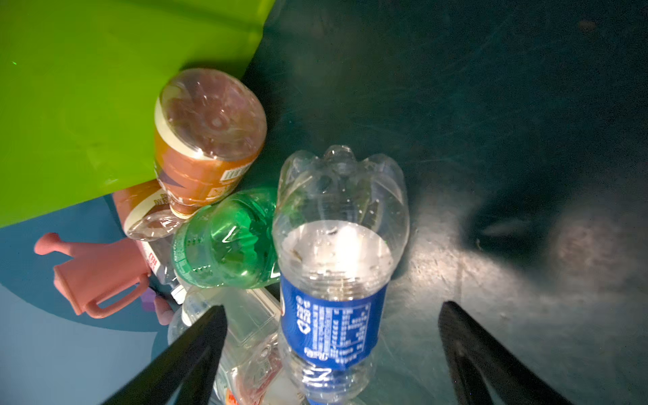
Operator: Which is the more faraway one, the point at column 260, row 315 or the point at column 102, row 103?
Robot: the point at column 260, row 315
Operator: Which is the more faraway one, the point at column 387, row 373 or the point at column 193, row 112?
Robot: the point at column 387, row 373
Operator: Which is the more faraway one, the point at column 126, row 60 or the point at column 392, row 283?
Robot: the point at column 392, row 283
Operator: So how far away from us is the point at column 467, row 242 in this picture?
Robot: 0.109 m
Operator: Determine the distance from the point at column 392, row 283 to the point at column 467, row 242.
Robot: 0.052 m
